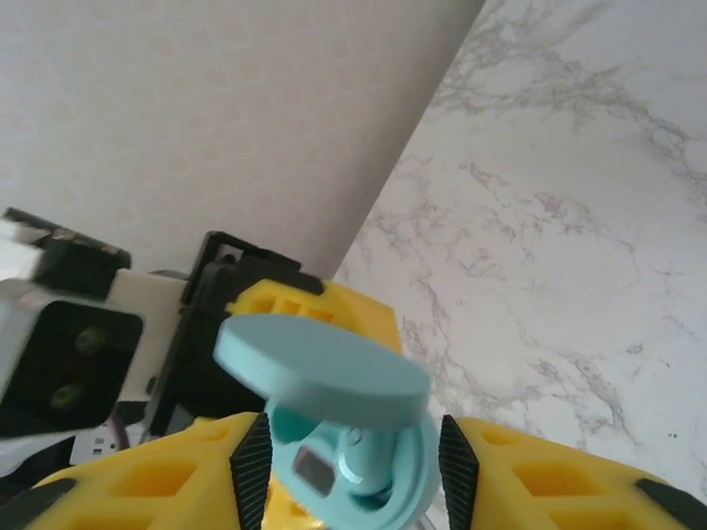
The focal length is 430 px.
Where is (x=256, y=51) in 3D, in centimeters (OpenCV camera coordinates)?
(-14.1, -30.5, 61.3)

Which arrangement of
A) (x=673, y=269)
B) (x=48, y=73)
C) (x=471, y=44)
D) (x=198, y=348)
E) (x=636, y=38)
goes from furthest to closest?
(x=471, y=44), (x=48, y=73), (x=636, y=38), (x=673, y=269), (x=198, y=348)

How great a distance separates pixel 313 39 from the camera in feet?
2.112

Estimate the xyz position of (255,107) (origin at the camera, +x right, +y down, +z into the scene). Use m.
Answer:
(-0.149, -0.235, 0.644)

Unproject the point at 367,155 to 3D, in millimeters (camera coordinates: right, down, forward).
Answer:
(21, -195, 768)

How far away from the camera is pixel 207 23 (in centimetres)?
57.0

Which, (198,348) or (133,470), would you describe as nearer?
(133,470)

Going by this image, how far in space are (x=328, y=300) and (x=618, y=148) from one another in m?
0.430

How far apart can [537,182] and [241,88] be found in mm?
428

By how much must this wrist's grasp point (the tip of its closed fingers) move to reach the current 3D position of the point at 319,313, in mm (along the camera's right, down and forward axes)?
(-13, -20, 50)

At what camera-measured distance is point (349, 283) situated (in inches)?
28.56

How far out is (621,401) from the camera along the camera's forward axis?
369mm

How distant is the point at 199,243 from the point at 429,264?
1.189 feet

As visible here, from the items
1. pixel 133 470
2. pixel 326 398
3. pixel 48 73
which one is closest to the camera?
pixel 133 470

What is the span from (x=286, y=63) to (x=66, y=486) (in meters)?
0.671

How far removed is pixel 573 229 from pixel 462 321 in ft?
0.537

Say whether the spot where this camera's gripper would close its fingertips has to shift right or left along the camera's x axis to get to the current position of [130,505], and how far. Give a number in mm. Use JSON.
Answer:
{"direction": "left", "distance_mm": 31}

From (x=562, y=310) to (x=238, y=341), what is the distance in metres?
0.408

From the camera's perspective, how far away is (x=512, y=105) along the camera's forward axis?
57.1 centimetres

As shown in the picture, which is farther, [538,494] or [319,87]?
[319,87]

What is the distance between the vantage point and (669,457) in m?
0.333

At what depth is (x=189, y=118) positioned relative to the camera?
60.5 cm

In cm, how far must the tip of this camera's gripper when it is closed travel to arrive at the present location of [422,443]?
1.7

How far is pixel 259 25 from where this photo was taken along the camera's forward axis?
23.70 inches

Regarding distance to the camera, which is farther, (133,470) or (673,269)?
(673,269)

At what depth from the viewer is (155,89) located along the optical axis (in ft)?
1.869

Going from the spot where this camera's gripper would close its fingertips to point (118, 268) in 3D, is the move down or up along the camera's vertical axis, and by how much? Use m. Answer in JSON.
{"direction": "up", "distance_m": 0.034}
